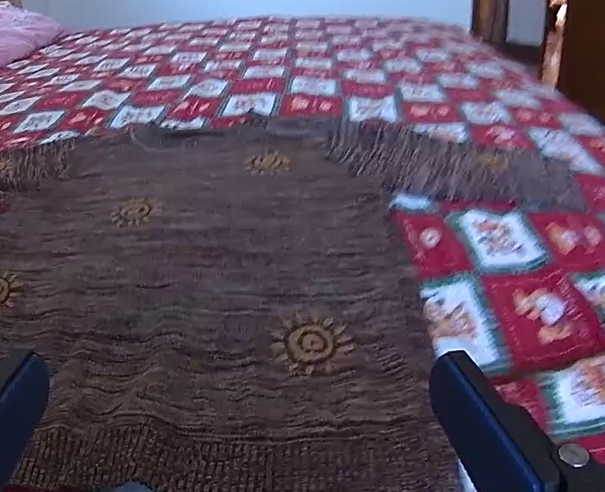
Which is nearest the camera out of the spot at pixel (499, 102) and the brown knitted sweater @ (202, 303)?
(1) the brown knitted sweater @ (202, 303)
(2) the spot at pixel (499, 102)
1

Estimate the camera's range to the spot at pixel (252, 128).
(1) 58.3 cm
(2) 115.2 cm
1

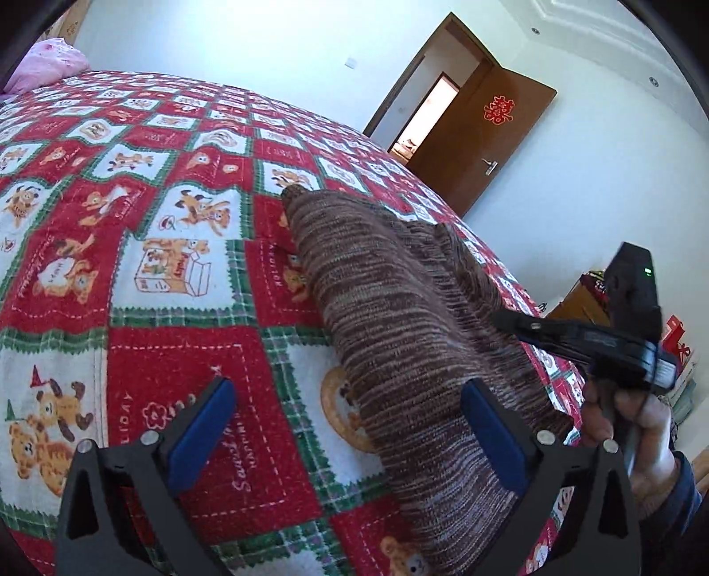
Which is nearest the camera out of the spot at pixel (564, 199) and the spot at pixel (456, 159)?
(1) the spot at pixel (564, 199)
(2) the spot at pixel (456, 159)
1

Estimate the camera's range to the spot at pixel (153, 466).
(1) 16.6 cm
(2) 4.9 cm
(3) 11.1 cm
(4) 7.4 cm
2

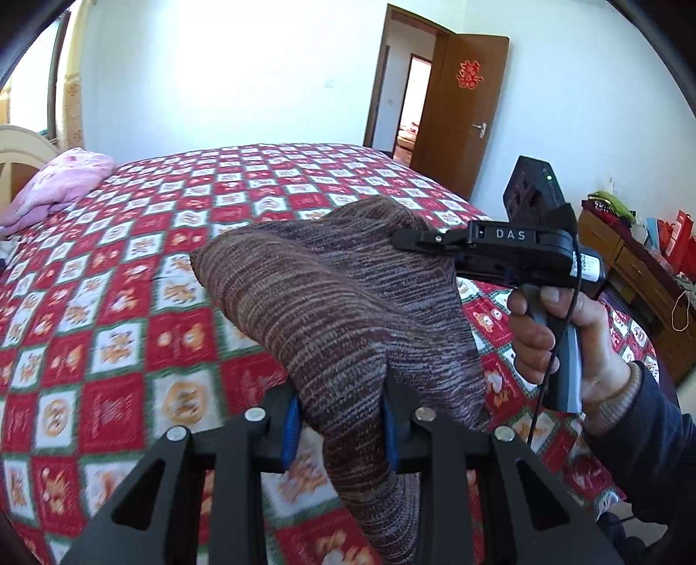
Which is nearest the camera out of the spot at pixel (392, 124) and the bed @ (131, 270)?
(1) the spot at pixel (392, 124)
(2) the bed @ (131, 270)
2

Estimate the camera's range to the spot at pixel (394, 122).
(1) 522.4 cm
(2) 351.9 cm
2

